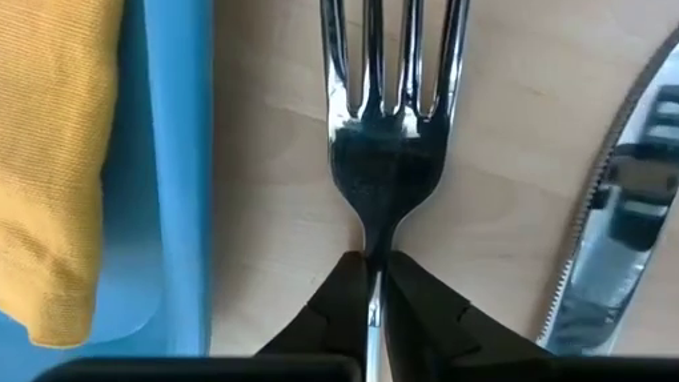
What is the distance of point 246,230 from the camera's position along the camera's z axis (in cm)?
10.6

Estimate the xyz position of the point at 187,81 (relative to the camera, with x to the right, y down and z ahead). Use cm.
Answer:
(-2.6, -1.9, 7.3)

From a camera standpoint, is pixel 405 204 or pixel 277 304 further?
pixel 277 304

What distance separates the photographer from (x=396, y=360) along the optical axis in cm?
8.5

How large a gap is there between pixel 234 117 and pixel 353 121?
0.026m

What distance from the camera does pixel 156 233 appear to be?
0.364 feet

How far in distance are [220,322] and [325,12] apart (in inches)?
3.45

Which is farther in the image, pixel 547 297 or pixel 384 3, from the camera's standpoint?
pixel 547 297

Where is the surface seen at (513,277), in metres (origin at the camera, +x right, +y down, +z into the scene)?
(0.040, 0.020, 0.100)

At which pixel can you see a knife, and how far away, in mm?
(646, 152), 85 mm

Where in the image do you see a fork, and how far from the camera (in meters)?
[389,165], 0.092 meters

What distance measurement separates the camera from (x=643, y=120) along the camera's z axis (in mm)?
82

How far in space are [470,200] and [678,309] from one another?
5.3 cm

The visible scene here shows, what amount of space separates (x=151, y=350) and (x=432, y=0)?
0.119 m

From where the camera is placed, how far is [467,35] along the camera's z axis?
8.1 cm

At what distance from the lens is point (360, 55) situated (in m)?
0.085

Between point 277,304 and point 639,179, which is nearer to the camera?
point 639,179

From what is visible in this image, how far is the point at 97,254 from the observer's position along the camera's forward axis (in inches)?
4.05

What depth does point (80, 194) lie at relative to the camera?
95mm
